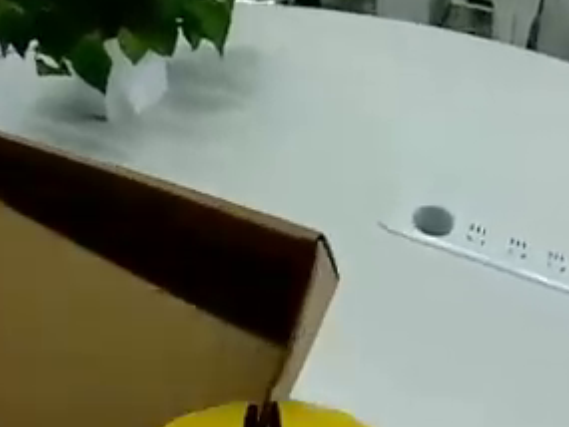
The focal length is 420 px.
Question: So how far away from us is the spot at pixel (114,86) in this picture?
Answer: About 531 mm.

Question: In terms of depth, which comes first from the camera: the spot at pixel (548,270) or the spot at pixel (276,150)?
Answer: The spot at pixel (548,270).

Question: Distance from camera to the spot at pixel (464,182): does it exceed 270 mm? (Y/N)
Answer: Y.

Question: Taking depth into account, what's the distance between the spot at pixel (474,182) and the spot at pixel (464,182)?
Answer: About 12 mm.

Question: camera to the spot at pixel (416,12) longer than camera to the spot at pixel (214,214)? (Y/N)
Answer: Y.

